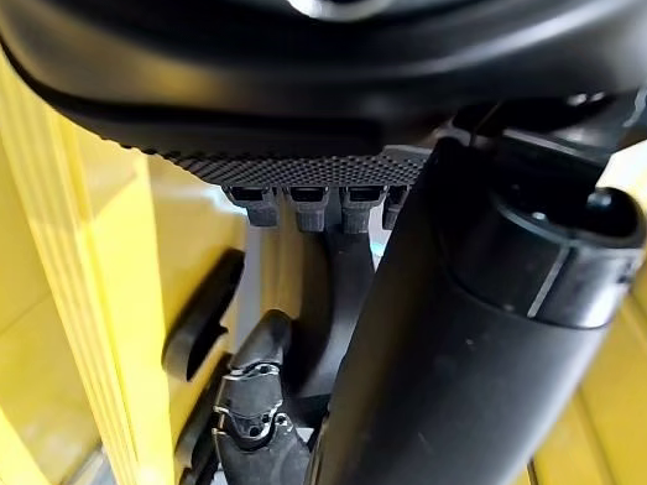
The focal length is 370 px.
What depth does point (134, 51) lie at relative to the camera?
0.050 m

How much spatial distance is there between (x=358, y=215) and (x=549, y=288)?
10.6 centimetres

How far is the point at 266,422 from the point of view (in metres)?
0.178

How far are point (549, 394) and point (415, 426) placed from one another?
0.023m

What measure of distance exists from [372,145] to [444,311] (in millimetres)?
31

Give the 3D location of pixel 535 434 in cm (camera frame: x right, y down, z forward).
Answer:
(3.7, 3.3, 6.2)

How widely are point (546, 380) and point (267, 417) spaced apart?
5.88 inches

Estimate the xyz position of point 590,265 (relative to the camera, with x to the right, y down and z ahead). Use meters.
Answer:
(0.035, 0.003, 0.048)

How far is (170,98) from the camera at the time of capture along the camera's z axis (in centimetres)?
5.7

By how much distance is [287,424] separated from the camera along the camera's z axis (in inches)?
6.82

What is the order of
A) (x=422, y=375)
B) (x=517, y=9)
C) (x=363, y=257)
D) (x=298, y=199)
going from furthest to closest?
(x=363, y=257), (x=298, y=199), (x=422, y=375), (x=517, y=9)

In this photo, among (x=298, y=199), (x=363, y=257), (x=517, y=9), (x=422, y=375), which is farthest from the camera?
(x=363, y=257)

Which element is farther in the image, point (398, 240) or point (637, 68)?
point (398, 240)

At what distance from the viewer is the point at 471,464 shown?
6.4 centimetres

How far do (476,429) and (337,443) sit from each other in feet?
0.108

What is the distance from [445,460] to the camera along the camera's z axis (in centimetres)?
6.4

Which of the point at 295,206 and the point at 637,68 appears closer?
the point at 637,68

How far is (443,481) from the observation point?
0.066 m

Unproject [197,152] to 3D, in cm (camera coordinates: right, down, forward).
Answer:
(-2.7, -1.9, 8.4)

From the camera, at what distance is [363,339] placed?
2.79 inches

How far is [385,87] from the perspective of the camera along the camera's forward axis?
49 millimetres

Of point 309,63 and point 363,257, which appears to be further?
point 363,257
